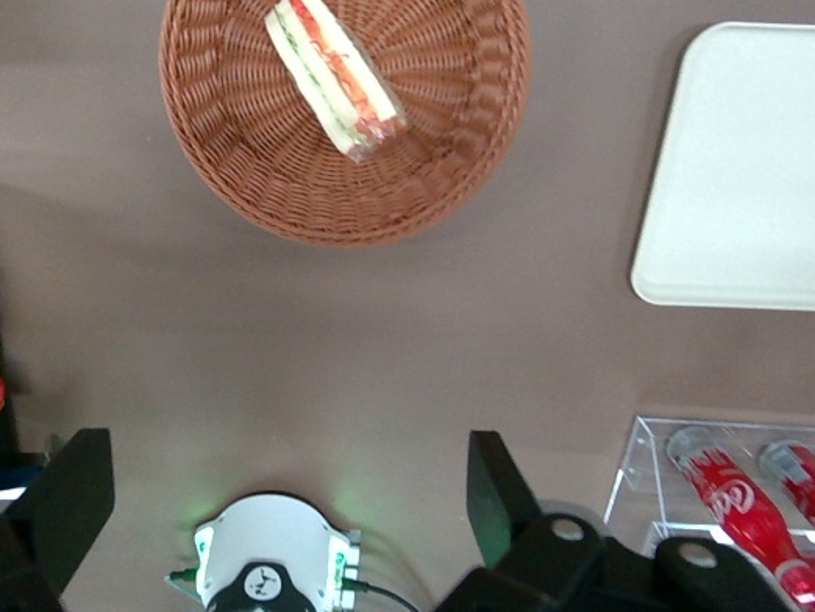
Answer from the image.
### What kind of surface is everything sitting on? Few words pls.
a plain, smooth greyish-brown surface

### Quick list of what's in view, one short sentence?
There's a wrapped sandwich in a wicker basket, a pale tray, bottles with red labels in a clear container, a white device with a cable, and black gripper parts.

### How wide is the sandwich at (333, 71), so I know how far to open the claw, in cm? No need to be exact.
5 centimetres

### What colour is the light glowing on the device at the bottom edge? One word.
Green

